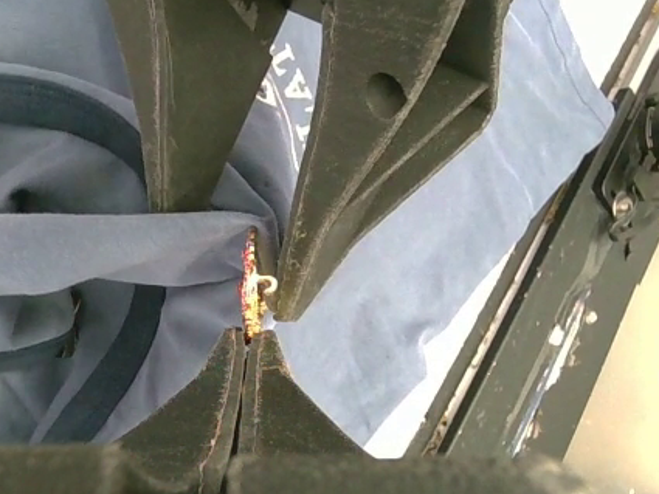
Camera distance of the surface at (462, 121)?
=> 16.1 centimeters
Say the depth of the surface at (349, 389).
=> 34.8 centimeters
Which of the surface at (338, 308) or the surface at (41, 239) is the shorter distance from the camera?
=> The surface at (41, 239)
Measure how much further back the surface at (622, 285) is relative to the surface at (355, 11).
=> 44.9 centimeters
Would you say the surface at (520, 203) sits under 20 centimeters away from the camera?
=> No
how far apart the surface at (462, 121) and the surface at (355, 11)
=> 6.9 centimeters
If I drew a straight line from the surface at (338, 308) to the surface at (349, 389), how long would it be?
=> 4.7 centimeters
